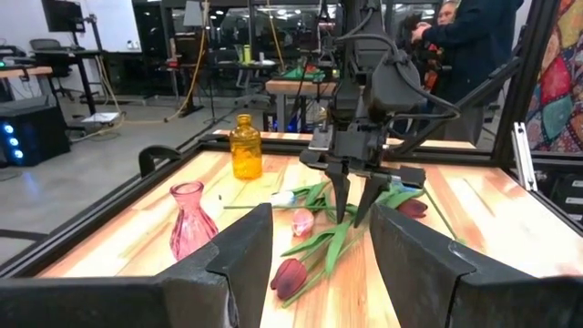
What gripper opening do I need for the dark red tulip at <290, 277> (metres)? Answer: Best guess: 0.039 metres.
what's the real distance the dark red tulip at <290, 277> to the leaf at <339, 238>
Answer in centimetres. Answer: About 10.0 centimetres, straight-line.
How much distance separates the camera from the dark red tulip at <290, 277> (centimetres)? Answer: That's 33.0 centimetres.
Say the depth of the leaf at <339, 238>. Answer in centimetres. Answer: I'd say 40.1 centimetres.
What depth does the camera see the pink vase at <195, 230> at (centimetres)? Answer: Estimated at 34.7 centimetres.
